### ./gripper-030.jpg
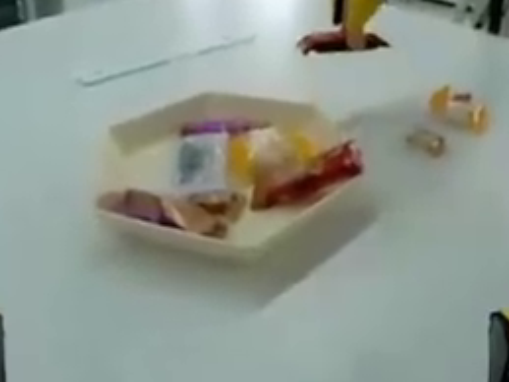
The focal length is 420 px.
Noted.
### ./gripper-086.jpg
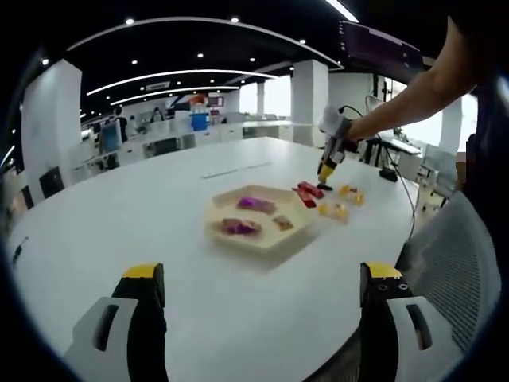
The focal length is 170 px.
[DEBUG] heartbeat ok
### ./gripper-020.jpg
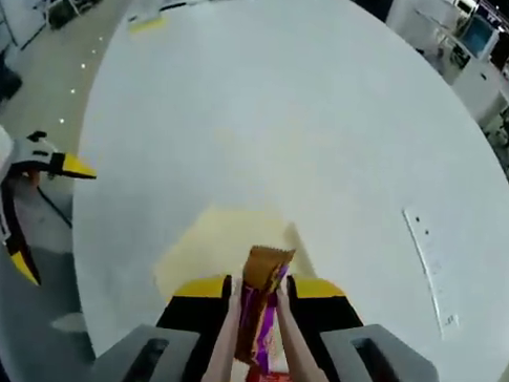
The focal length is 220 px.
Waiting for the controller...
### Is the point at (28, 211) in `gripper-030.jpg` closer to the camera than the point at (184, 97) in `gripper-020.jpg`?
Yep

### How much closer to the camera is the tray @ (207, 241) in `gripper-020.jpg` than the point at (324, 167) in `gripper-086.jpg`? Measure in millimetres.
140 mm

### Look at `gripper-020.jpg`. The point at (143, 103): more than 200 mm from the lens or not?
Yep

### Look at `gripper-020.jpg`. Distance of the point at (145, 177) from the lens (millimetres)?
344 mm

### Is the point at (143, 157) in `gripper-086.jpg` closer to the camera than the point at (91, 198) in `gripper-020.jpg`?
Nope

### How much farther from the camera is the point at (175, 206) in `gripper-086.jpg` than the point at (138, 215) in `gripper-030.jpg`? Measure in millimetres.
119 mm

